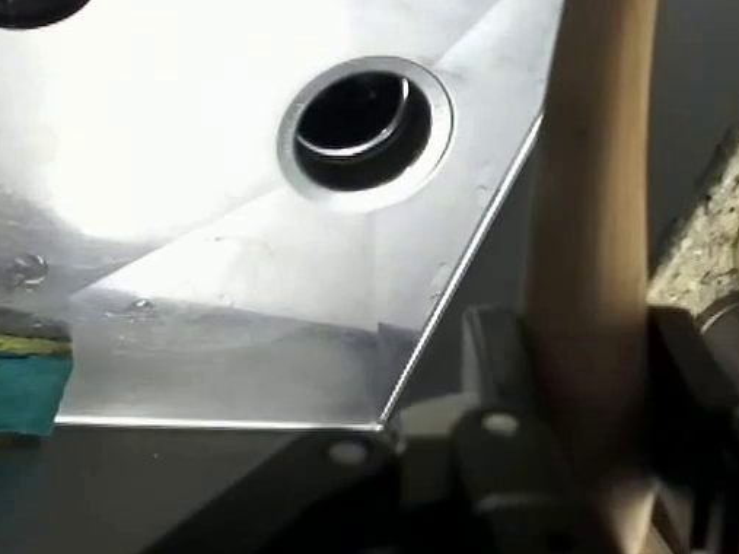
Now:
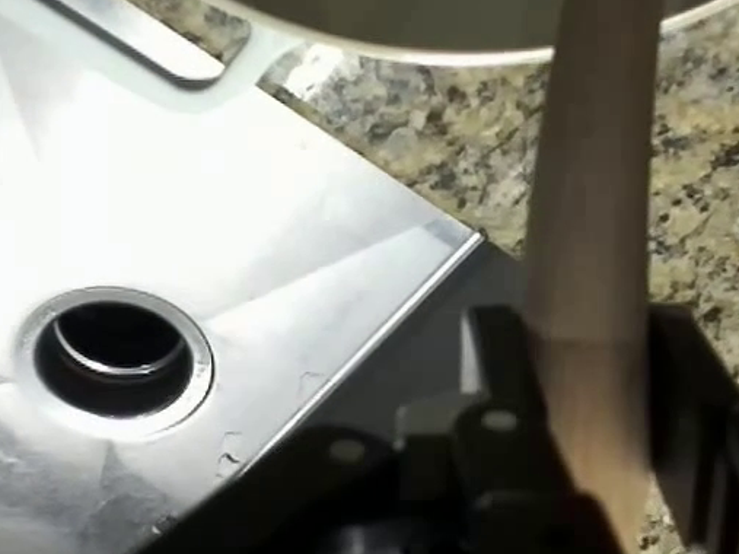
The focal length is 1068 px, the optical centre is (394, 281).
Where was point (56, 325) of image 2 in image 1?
[306, 119]
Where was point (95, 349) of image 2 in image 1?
[344, 128]
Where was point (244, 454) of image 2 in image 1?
[492, 181]
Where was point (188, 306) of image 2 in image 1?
[417, 55]
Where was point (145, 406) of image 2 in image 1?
[397, 167]
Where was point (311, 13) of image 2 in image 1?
out of view
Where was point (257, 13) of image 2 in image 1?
out of view
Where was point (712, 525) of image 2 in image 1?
on the gripper
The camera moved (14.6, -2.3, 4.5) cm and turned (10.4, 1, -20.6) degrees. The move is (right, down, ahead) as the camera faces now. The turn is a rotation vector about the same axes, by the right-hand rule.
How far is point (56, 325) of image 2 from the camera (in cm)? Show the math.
In image 1: (306, 119)
Lens distortion: small
Corrected for the turn = (306, 119) rotated by (-10.4, -1, 20.6) degrees = (316, 286)
Parallax in x = 316 − 56 = 260 px
Pixels from centre = 316 − 394 = -78 px
Depth = (focal length × move right − pixels from centre × move ahead) ÷ parallax = (1068 × 14.6 − (-78) × 4.5) ÷ 260 = (15592.8 − (-351)) ÷ 260 = 15943.8 ÷ 260 = 61.3 cm
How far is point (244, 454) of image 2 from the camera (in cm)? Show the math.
In image 1: (492, 181)
Lens distortion: small
Corrected for the turn = (492, 181) rotated by (-10.4, -1, 20.6) degrees = (468, 409)
Parallax in x = 468 − 244 = 224 px
Pixels from centre = 468 − 394 = 74 px
Depth = (focal length × move right − pixels from centre × move ahead) ÷ parallax = (1068 × 14.6 − 74 × 4.5) ÷ 224 = (15592.8 − 333) ÷ 224 = 15259.8 ÷ 224 = 68.1 cm
